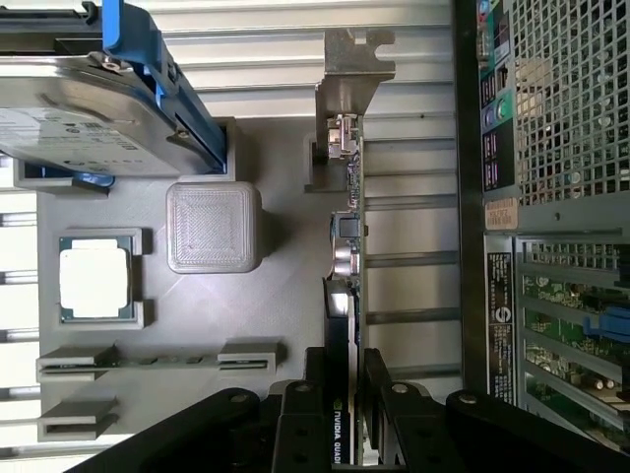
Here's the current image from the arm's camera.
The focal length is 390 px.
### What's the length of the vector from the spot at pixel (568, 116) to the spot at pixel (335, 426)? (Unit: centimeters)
16.5 cm

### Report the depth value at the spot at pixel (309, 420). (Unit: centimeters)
9.5 cm

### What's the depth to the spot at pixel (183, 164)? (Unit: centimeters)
21.7 cm

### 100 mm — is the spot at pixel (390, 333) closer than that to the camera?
no

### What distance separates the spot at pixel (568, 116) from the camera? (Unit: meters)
0.167 m

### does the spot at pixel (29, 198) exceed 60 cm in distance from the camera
no

